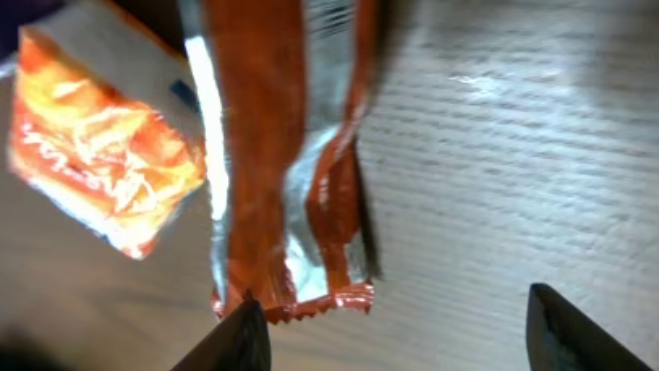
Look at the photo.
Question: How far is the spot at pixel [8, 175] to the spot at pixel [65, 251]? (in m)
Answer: around 0.052m

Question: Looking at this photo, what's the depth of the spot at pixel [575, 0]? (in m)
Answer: around 0.090m

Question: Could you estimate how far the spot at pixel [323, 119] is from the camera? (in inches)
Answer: around 4.4in

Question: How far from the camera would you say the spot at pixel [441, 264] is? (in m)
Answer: around 0.157m

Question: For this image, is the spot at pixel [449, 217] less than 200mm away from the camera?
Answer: yes

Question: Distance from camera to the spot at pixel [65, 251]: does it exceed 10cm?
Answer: yes

